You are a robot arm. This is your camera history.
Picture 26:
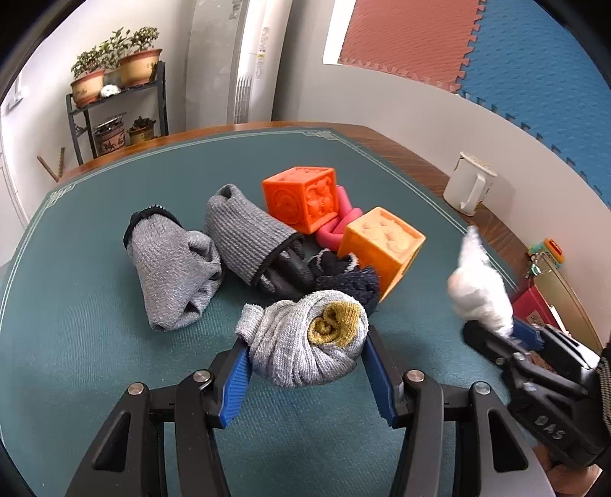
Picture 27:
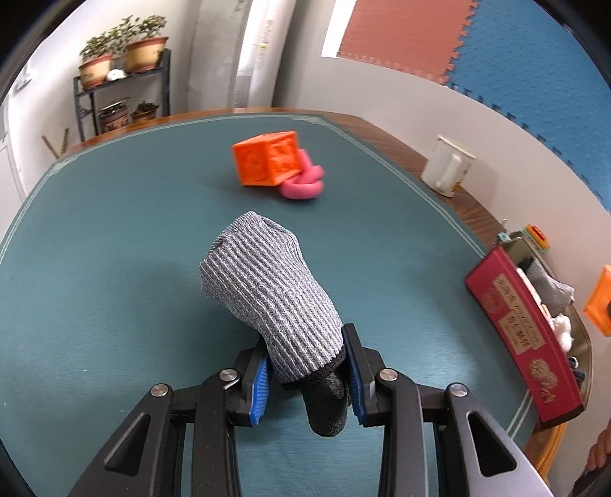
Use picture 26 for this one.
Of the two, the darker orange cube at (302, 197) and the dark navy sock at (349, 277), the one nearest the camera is the dark navy sock.
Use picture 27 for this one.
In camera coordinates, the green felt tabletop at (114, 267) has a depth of 15 cm.
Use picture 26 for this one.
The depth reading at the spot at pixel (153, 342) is 14 cm.
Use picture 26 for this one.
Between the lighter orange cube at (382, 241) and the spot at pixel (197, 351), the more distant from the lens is the lighter orange cube at (382, 241).
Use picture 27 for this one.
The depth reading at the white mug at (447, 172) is 34 cm.
